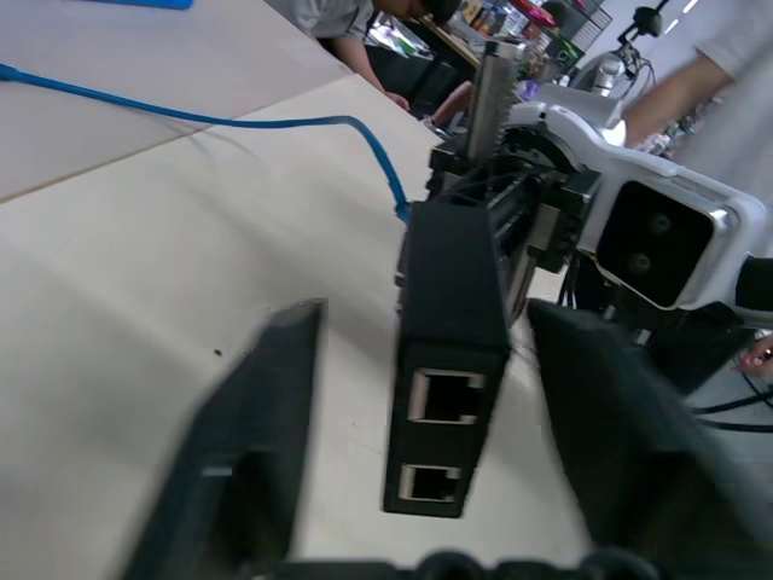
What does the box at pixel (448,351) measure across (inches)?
0.7
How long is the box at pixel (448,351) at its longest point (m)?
0.069
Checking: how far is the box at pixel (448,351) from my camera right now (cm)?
7.9
